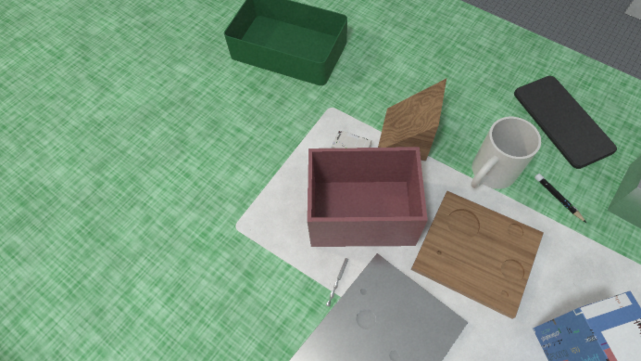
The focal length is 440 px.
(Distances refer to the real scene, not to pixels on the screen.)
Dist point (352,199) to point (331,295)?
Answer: 14 cm
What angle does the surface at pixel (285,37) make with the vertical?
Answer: 90°
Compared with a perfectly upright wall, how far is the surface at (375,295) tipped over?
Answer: 90°
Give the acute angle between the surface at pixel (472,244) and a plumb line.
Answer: 90°
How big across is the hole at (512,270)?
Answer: 3 cm
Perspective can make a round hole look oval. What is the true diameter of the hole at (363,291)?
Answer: 1 cm
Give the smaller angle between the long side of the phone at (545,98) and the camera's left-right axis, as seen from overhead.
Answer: 66°
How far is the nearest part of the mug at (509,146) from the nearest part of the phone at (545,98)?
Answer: 7 cm
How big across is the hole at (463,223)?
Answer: 4 cm
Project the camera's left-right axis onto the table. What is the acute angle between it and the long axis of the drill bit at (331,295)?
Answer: 67°
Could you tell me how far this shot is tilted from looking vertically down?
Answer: 28°
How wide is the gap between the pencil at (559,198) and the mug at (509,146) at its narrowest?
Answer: 2 cm
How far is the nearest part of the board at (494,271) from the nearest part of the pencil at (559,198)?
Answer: 6 cm
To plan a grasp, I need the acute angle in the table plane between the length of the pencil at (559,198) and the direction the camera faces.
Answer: 31°
